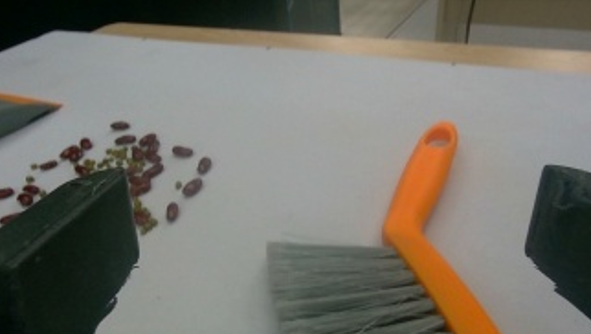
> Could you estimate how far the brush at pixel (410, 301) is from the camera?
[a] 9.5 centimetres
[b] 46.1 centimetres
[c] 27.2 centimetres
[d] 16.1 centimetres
[d] 16.1 centimetres
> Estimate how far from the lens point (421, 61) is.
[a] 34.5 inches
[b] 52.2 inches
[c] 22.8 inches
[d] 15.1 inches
[d] 15.1 inches
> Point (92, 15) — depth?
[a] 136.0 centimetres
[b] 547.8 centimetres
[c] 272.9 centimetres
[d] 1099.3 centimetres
[a] 136.0 centimetres
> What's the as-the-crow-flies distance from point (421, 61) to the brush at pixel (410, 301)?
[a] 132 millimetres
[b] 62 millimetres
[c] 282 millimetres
[c] 282 millimetres
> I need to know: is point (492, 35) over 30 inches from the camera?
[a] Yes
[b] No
[a] Yes
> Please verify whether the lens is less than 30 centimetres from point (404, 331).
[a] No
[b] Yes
[b] Yes
